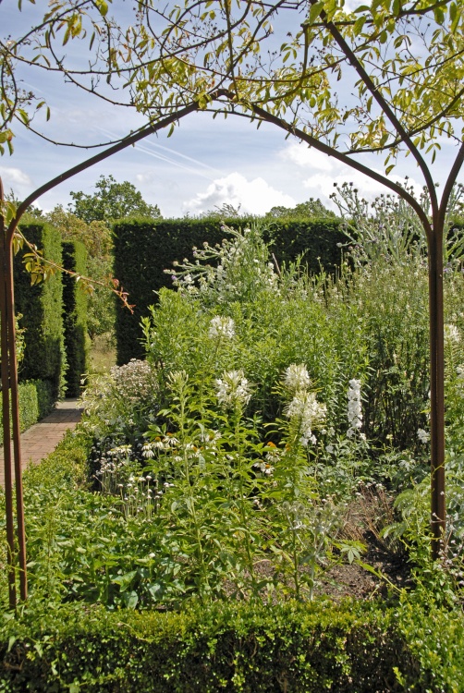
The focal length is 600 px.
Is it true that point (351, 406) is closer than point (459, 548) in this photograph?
No

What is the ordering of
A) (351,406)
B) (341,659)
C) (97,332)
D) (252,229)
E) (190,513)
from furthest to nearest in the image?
(97,332), (252,229), (351,406), (190,513), (341,659)

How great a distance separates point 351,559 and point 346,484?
1201 millimetres

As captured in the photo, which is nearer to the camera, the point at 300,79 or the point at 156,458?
the point at 300,79

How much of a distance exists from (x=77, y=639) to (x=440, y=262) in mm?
2120

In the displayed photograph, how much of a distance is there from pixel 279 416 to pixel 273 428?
0.11 m

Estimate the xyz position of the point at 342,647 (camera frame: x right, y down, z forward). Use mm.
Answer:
(381, 1038, 2078)

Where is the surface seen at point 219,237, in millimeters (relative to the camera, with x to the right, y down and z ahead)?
(-207, -1814, 9977)

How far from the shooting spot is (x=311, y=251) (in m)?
10.1

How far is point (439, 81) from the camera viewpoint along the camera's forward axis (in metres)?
2.98

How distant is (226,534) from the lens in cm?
259

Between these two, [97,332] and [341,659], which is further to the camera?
[97,332]

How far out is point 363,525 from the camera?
137 inches

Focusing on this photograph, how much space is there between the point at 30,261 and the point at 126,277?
720 cm

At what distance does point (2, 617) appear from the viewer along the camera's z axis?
7.21 ft

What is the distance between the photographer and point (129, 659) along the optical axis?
2.10 metres

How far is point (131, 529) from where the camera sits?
2719mm

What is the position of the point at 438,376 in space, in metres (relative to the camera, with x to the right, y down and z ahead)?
(0.94, 0.14, 2.73)

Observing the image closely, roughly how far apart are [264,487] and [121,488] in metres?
1.40

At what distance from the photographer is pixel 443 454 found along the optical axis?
2707mm

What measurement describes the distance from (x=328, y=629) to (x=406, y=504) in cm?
104

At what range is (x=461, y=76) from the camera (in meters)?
2.89

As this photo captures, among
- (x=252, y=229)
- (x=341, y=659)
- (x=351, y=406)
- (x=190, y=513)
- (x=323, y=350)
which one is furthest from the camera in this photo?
(x=252, y=229)
